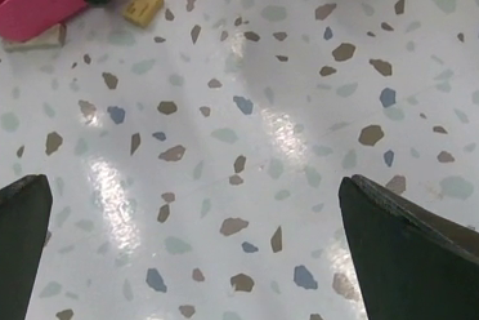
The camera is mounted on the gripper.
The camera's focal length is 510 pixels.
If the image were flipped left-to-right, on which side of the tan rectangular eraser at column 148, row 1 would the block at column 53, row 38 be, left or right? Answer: right
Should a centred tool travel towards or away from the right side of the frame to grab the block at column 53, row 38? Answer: away from
